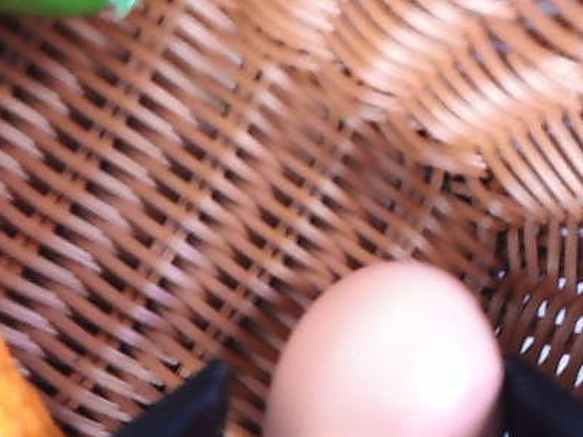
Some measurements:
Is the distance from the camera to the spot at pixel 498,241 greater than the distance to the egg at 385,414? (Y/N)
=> Y.
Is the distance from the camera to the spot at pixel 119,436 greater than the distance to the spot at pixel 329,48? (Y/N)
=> N.
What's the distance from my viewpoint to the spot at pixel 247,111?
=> Around 5.7 in.
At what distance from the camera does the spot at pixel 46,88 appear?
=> Around 5.6 in.
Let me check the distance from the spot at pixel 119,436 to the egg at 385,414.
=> Around 1.5 in.
